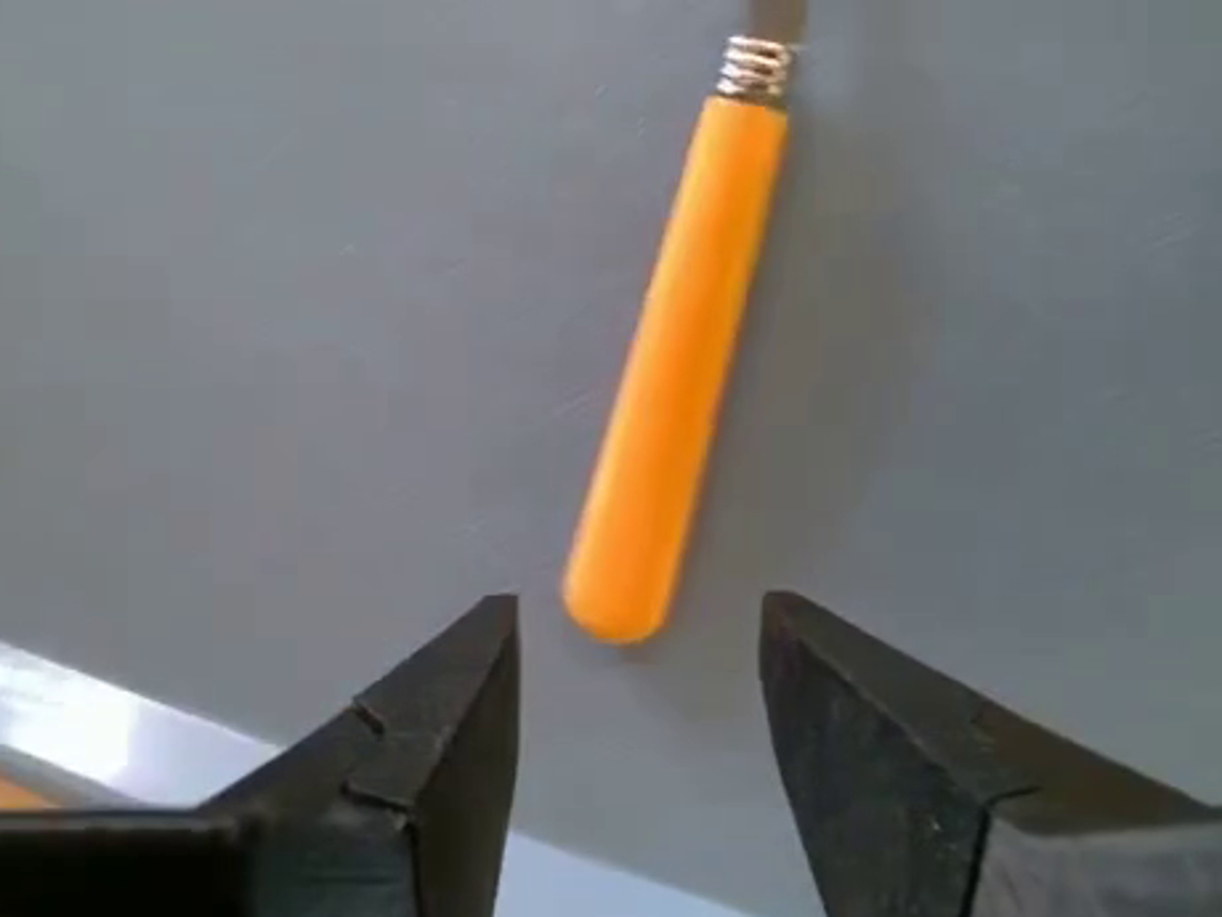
A ruler laid along the handle at [644, 493] would read about 0.10 metres.
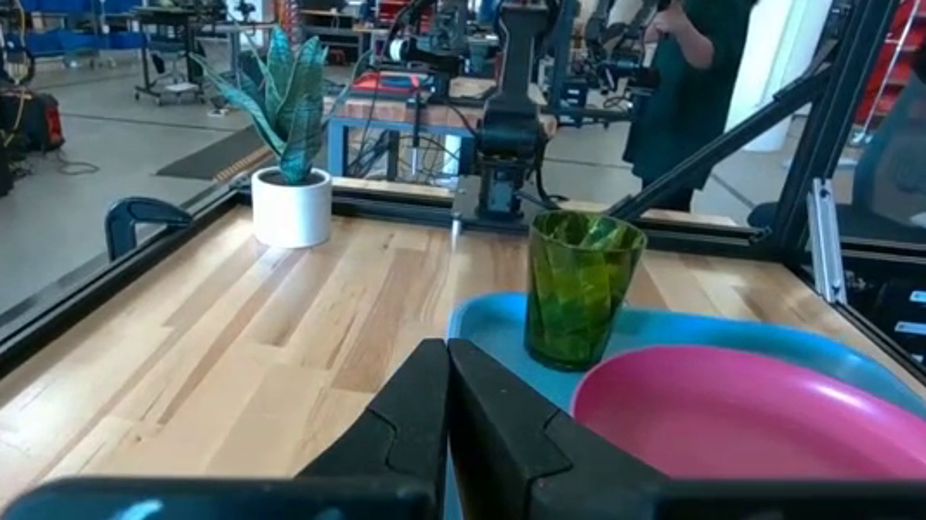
A ruler laid along the dark green cup at [566, 300] would read about 0.13 metres.
